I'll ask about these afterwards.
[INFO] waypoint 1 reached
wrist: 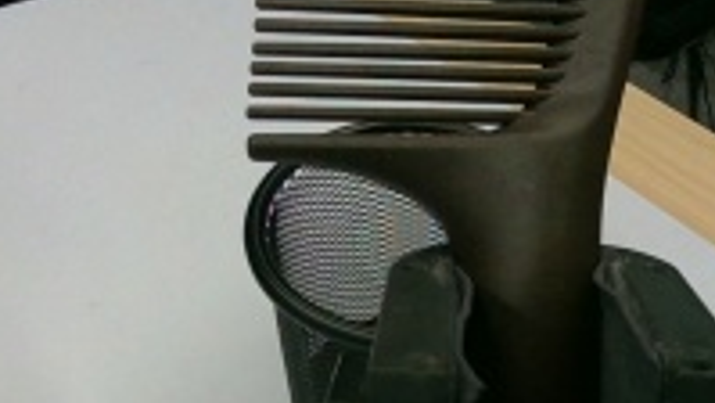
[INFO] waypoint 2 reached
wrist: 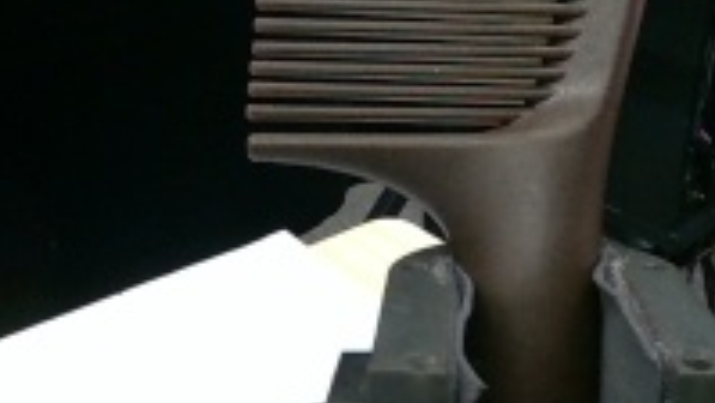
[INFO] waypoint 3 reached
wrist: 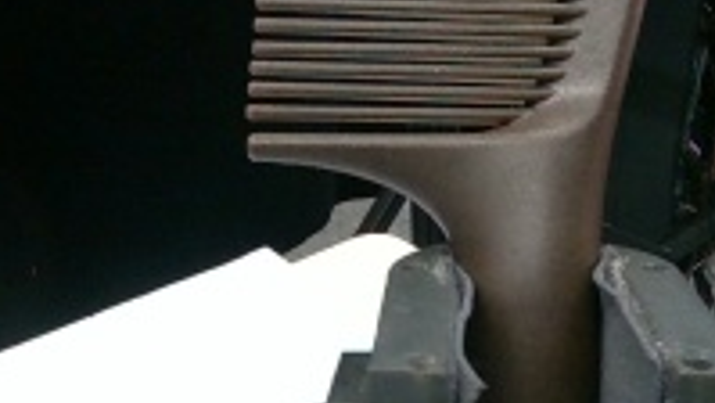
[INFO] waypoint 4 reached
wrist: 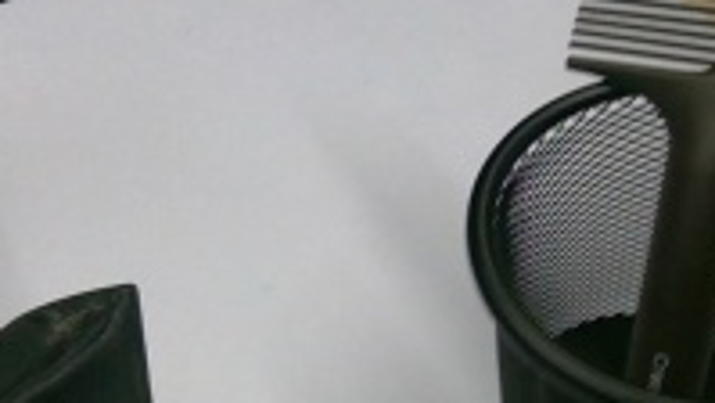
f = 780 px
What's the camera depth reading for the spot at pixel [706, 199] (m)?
0.149 m
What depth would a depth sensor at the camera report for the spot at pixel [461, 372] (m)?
0.242 m
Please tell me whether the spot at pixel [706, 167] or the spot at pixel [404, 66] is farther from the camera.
the spot at pixel [404, 66]
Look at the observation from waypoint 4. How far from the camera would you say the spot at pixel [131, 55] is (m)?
0.393 m
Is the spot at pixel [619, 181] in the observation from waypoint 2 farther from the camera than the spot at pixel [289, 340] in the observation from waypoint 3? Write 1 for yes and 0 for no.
1
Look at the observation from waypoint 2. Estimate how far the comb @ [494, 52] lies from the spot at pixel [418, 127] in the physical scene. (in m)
0.013 m
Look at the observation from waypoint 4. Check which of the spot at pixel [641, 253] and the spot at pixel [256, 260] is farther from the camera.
the spot at pixel [256, 260]
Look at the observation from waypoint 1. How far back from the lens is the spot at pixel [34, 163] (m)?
0.397 m
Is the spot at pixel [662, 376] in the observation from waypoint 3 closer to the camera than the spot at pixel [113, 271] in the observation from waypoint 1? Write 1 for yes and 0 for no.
1
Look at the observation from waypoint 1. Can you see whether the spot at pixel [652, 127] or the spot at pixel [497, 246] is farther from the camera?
the spot at pixel [652, 127]
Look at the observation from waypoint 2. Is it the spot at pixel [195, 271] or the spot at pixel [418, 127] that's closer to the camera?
the spot at pixel [418, 127]
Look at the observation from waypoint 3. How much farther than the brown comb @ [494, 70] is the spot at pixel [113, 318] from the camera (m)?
0.387 m
